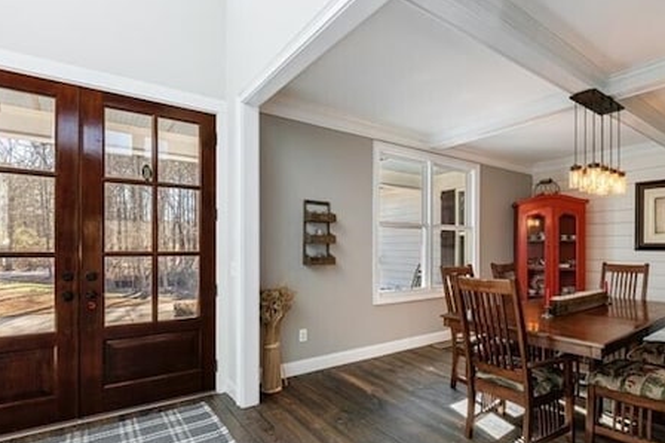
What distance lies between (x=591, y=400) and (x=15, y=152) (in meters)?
3.87

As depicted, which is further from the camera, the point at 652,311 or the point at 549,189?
the point at 549,189

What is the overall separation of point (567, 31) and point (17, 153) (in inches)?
138

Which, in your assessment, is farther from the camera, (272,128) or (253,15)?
(272,128)

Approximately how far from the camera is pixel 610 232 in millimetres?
4765

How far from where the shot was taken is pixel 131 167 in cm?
297

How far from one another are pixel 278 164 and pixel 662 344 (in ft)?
11.2

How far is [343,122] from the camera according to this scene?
394 centimetres

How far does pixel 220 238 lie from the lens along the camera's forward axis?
10.4 feet

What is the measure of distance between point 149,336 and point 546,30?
11.2 feet

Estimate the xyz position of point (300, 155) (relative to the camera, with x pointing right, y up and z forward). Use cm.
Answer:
(-28, 61, 372)

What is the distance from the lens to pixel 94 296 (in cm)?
278

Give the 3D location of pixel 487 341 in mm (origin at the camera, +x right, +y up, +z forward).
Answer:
(942, -723, 2183)

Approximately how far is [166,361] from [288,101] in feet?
7.83

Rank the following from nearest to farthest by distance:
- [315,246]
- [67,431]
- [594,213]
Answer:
[67,431] → [315,246] → [594,213]

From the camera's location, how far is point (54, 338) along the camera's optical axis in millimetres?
2650

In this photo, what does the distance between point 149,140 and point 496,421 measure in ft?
10.5

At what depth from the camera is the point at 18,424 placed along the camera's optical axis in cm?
253

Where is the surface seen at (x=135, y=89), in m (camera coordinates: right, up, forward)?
(-1.36, 0.91, 2.94)

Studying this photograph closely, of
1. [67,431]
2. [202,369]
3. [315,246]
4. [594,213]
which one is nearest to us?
[67,431]

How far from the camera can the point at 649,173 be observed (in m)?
4.46

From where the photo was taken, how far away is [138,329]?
2.91 meters

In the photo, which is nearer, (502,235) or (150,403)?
(150,403)
